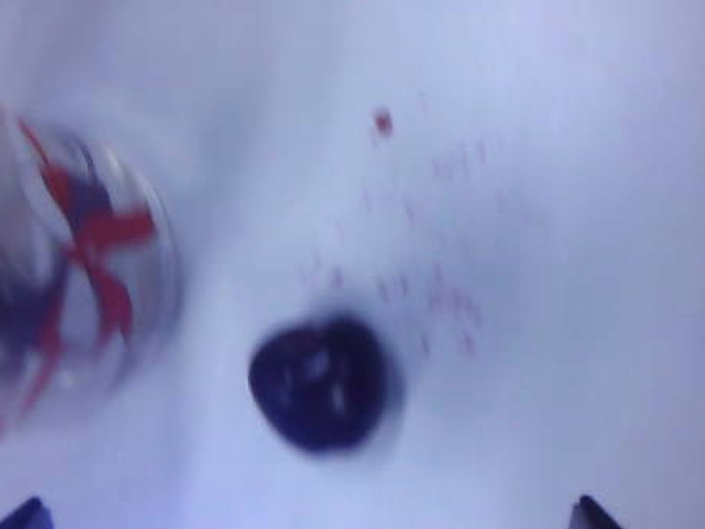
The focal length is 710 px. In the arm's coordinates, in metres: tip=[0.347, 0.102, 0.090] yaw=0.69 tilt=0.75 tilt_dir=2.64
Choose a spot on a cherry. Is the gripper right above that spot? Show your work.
Cherry: pixel (322, 382)
Spot straight below the gripper: (438, 431)
Error right in the picture ≈ -0.018 m
Error up in the picture ≈ 0.011 m
Picture right, in the arm's axes = (cos(yaw), sin(yaw)) = (cos(0.69), sin(0.69)) = (0.771, 0.637)
Picture up, in the arm's axes = (-sin(yaw), cos(yaw)) = (-0.637, 0.771)
Move = error right × picture right + error up × picture up = -0.018 × (0.771, 0.637) + 0.011 × (-0.637, 0.771) = (-0.021, -0.003) m
Target = tip + move = (0.347, 0.102) + (-0.021, -0.003) = (0.326, 0.099) m
Length of the move = √((-0.021)² + (-0.003)²) = 0.021 m
Lined up (within 0.02 m)? 0.021 ≥ 0.02, so no
